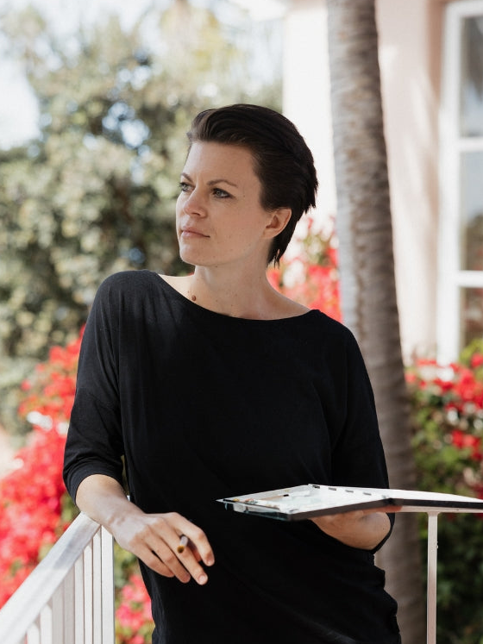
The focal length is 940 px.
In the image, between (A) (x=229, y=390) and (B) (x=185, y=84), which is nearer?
(A) (x=229, y=390)

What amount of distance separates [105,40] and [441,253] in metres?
7.81

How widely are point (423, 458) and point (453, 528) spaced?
35 cm

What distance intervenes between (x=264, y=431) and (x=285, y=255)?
394 centimetres

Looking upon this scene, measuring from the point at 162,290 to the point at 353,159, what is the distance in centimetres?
157

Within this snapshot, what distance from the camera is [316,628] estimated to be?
171 centimetres

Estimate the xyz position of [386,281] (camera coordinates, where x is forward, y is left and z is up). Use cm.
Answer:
(319, -49, 14)

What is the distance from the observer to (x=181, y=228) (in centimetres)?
176

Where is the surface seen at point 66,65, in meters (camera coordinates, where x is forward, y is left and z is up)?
(12.03, 2.21, 3.24)

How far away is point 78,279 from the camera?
1134 centimetres

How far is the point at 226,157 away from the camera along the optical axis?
69.9 inches

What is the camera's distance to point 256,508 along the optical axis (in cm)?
143

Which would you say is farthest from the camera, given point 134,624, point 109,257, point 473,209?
point 109,257

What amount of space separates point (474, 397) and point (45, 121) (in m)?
8.38

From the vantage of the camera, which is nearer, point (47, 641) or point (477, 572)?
point (47, 641)

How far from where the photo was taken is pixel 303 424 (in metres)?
1.76

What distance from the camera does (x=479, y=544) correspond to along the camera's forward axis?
14.2 ft

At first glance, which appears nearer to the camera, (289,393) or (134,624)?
(289,393)

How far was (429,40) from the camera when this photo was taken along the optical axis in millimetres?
5054

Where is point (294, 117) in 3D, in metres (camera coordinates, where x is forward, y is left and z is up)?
(5.99, -0.33, 1.29)

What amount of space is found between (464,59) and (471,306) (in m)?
1.32

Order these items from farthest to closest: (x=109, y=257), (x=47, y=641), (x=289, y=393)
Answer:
(x=109, y=257) > (x=289, y=393) > (x=47, y=641)

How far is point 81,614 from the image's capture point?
1811 millimetres
